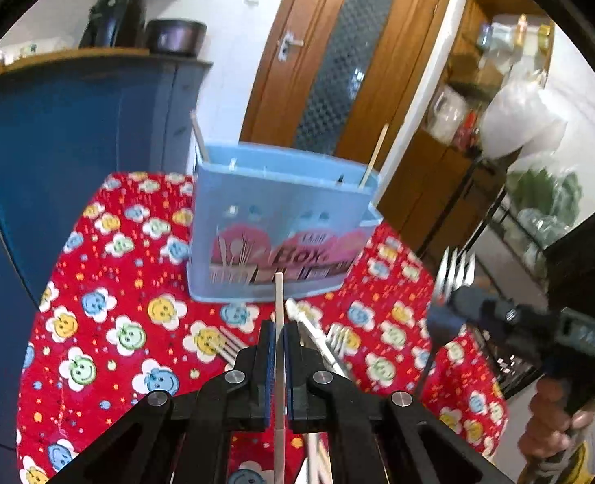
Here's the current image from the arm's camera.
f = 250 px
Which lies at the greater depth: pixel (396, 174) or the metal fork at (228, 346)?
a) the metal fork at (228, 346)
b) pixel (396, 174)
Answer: b
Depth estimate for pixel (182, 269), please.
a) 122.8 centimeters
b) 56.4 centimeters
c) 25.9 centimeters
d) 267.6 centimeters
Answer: c
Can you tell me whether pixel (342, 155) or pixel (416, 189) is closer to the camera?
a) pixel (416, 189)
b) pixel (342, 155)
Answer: a
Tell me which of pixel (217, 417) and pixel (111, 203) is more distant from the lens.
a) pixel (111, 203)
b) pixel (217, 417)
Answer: a
